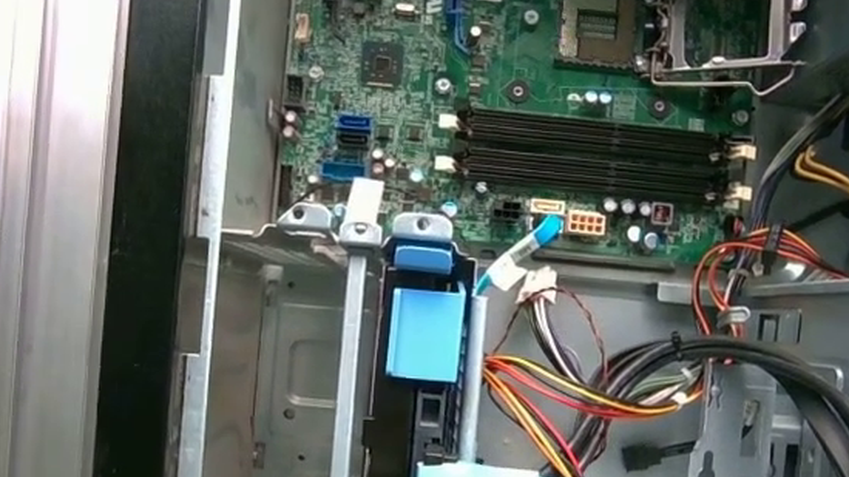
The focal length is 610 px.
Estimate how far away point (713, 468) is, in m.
0.283
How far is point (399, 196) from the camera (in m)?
0.317
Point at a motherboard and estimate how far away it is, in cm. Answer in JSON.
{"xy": [470, 76], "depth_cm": 31.8}
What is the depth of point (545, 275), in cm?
32.0
